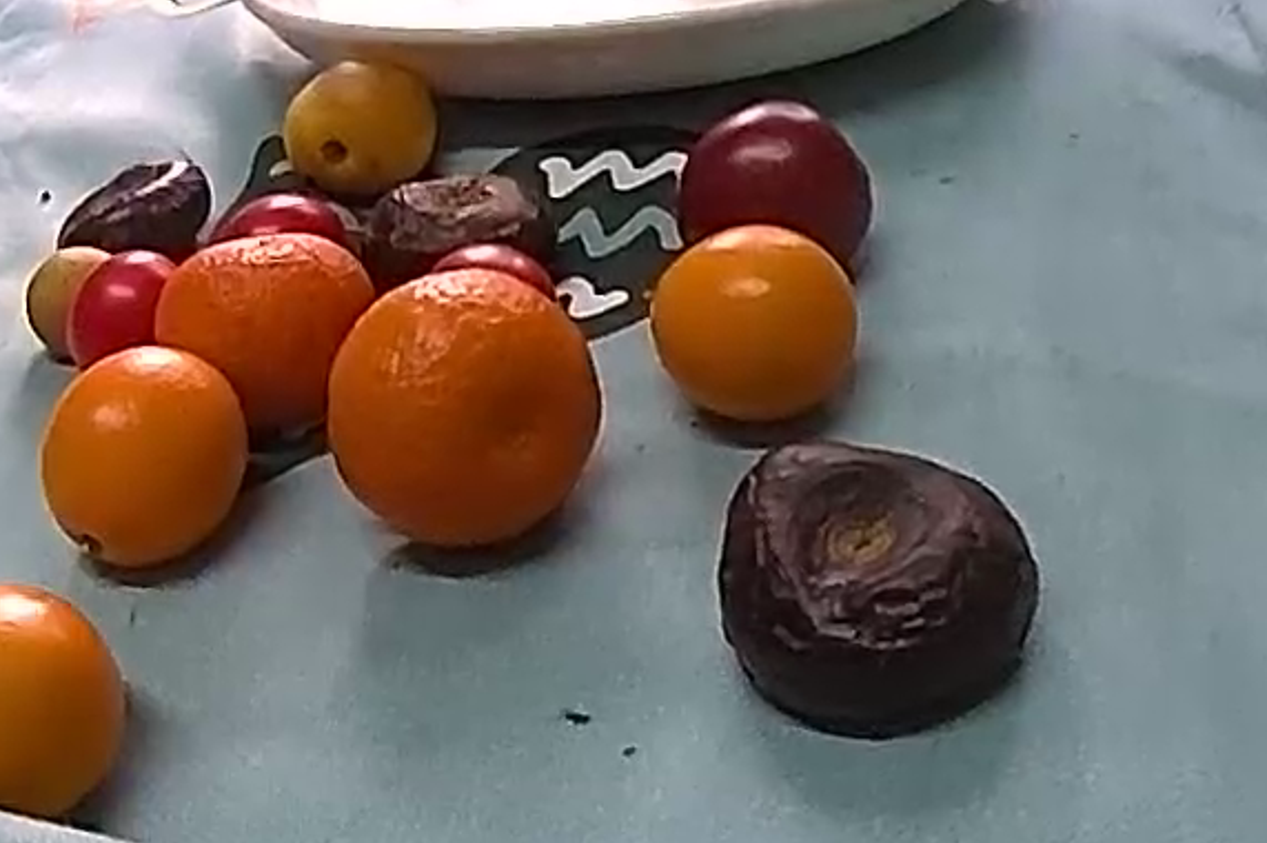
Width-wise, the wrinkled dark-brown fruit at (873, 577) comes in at 0.05 meters.
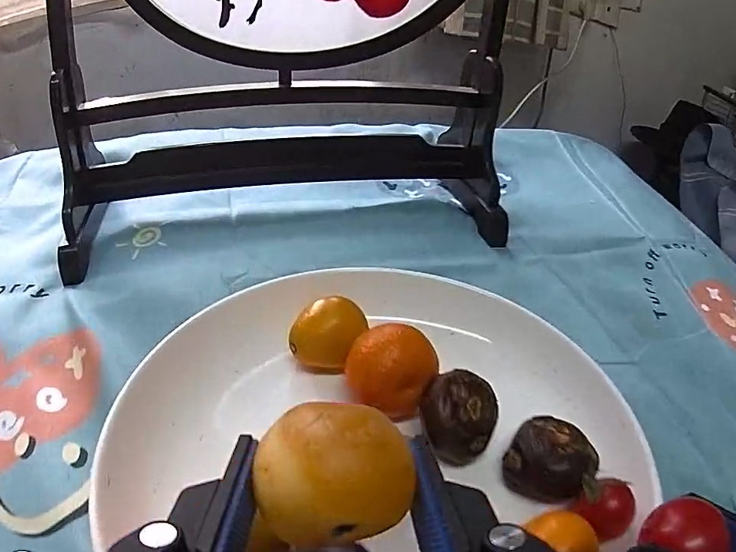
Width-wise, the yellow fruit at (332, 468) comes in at 0.04 meters.
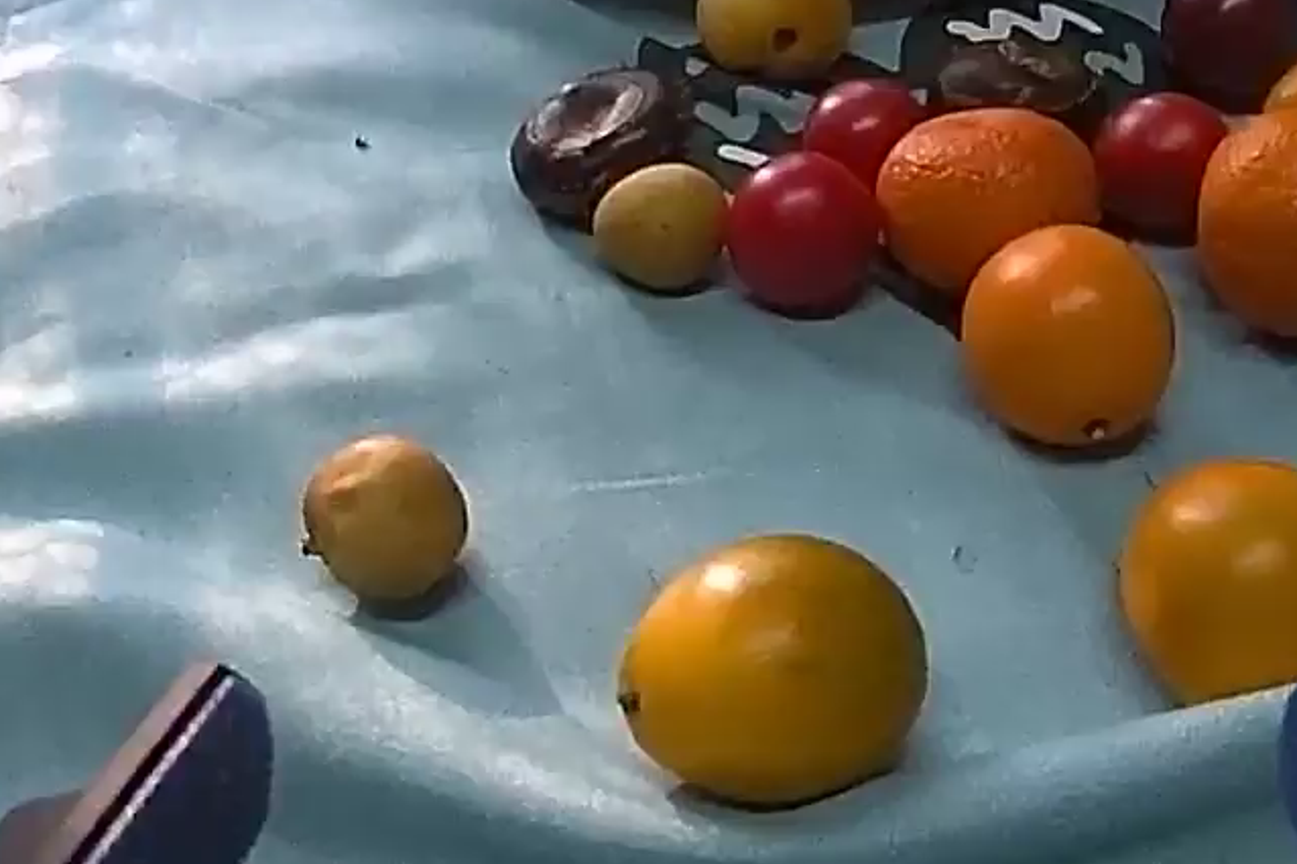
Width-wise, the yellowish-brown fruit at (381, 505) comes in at 0.03 meters.
